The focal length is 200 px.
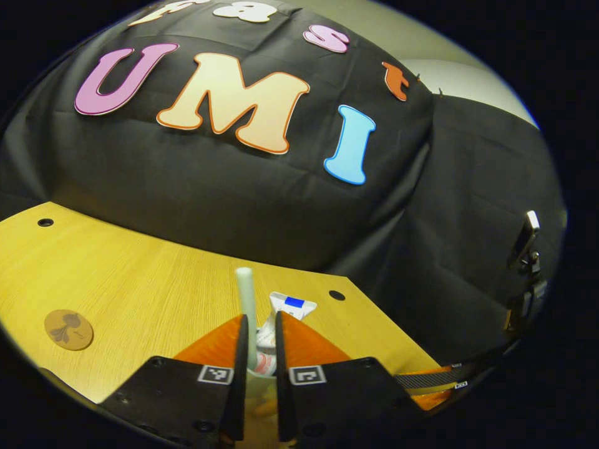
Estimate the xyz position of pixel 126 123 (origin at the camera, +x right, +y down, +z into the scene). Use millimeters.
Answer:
(-409, -297, 288)

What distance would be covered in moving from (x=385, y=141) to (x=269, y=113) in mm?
453

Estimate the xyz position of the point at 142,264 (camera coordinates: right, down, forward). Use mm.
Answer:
(-330, 98, 320)

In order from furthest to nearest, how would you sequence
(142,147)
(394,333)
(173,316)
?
(394,333) → (142,147) → (173,316)

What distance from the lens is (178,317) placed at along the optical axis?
25.5cm

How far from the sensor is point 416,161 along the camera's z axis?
76.0cm

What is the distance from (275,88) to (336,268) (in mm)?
748

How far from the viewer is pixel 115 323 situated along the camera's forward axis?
0.487 ft

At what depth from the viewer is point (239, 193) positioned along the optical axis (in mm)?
503

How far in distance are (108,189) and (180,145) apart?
242 millimetres

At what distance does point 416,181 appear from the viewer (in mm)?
790

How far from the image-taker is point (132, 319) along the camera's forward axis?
0.180 m

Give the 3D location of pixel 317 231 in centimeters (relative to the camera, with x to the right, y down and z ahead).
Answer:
(6.2, 2.4, 66.4)

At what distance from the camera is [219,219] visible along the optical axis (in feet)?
1.666

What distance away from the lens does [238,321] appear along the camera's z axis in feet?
0.395

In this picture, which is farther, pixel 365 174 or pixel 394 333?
pixel 365 174

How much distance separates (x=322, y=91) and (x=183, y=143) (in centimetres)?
43.5

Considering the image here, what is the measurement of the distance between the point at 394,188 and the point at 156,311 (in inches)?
34.56

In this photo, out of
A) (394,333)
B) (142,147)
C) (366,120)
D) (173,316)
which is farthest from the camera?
(366,120)

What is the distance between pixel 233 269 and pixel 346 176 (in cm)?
47.8

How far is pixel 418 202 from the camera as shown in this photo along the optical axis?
771mm

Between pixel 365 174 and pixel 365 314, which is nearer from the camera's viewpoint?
pixel 365 314

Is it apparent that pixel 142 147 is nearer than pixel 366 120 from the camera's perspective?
Yes
